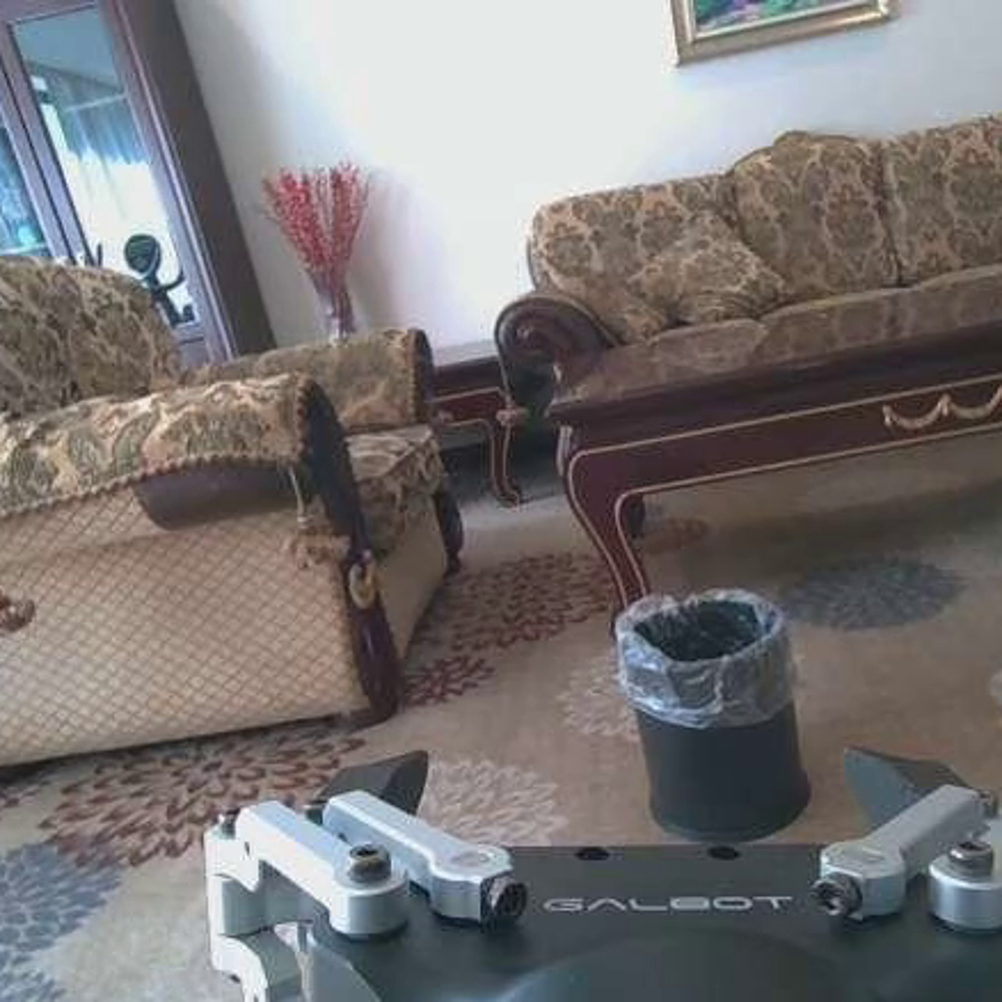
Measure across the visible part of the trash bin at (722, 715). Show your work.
Actual size: about 20.2 cm
Edges: (638, 727), (792, 706)
Apparent size = sqrt((792 - 638)^2 + (727 - 706)^2) = 155 px
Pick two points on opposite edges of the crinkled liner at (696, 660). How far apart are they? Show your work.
Actual size: about 21.7 cm
Edges: (620, 666), (789, 653)
Apparent size = sqrt((789 - 620)^2 + (666 - 653)^2) = 169 px
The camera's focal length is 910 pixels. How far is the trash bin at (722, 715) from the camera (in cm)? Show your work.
Distance = focal length * actual size / apparent size = 910 * 20.2 / 155 = 118.6 cm
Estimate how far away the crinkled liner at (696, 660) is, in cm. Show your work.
Distance = focal length * actual size / apparent size = 910 * 21.7 / 169 = 116.8 cm
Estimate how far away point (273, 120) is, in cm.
347.2
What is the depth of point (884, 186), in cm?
324.7
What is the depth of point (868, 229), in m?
3.255
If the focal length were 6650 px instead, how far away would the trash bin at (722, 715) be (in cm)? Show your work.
Distance = focal length * actual size / apparent size = 6650 * 20.2 / 155 = 866.6 cm
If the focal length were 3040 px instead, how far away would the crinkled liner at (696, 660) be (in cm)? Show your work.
Distance = focal length * actual size / apparent size = 3040 * 21.7 / 169 = 390.3 cm
